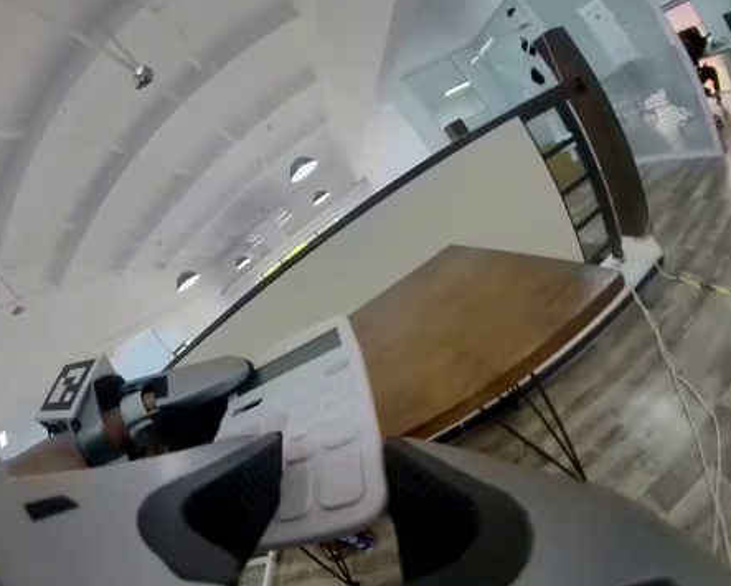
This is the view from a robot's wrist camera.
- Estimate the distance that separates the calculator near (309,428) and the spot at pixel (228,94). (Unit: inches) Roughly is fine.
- around 167 in
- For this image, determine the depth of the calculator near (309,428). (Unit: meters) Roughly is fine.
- around 0.11 m
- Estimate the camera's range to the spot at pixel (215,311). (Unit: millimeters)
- around 6120 mm
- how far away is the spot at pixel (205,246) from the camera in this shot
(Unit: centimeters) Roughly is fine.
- around 535 cm
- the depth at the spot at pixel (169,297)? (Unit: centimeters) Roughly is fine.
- around 512 cm
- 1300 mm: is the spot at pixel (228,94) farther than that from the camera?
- yes
